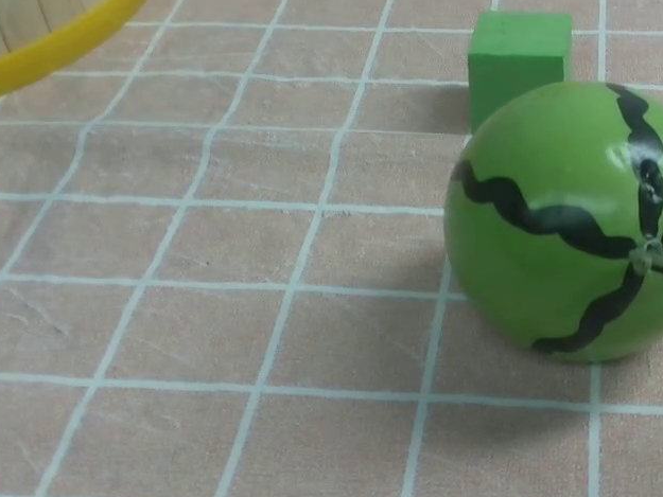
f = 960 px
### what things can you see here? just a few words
striped green ball, green block, yellow-rimmed object, checked cloth

### how far is point <541, 447> from the toy watermelon seen at <583, 220> in real life
(Unit: centimetres) Leave out the unit.
7.0

### For this image, determine the depth of point <273, 88>. (Unit: centimetres) Leave out the unit.
41.0

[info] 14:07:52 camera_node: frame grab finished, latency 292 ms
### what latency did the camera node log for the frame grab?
the logged latency was 292 ms.

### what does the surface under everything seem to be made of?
it looks like a fabric cloth with a grid pattern.

### Need the farther of the toy watermelon seen at <583, 220> and point <352, 149> from the camera.
point <352, 149>

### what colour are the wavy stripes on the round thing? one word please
black

### Which is the closer of the two, point <541, 447> or point <102, 276>?
point <541, 447>

